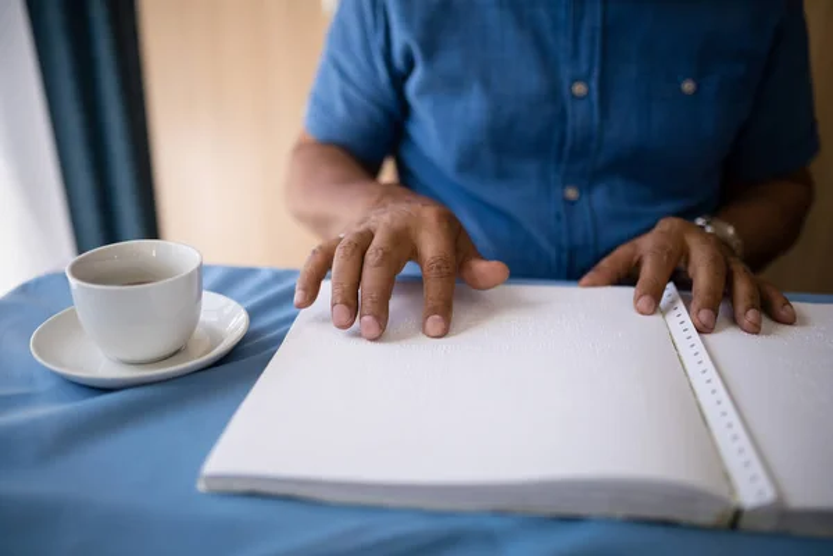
please estimate depth for the white saucer at pixel [110, 373]
Use meters.
Answer:
0.591 meters
How much farther than the white page at pixel [479, 399] is the point at [270, 309] from the camera, in meters?
Answer:
0.175 meters
am i right that the point at [510, 360] is further from camera than the point at [401, 449]
Answer:
Yes
